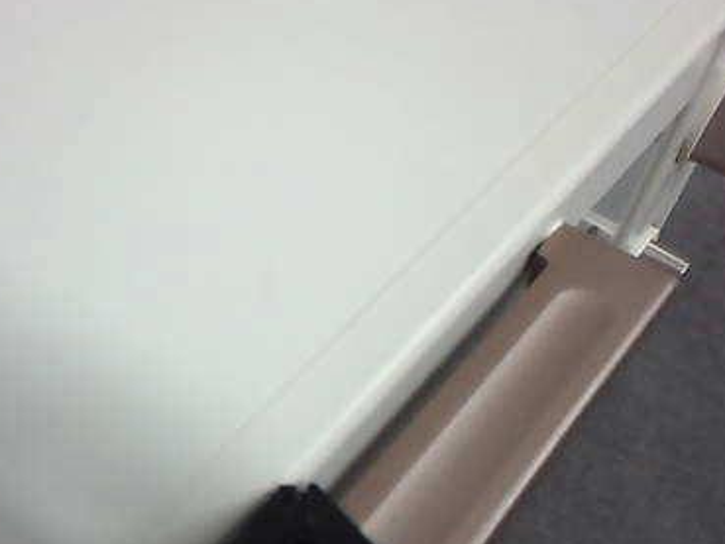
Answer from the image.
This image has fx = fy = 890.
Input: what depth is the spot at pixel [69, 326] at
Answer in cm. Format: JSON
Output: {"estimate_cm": 15}
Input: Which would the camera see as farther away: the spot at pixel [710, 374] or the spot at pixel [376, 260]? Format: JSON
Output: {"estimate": "spot at pixel [710, 374]"}
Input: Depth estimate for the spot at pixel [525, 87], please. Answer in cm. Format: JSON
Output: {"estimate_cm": 20}
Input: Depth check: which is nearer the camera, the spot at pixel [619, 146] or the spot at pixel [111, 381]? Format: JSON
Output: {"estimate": "spot at pixel [111, 381]"}
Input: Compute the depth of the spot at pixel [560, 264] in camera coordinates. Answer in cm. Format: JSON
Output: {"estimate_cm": 18}
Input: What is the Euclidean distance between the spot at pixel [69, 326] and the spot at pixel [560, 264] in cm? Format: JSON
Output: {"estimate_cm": 10}
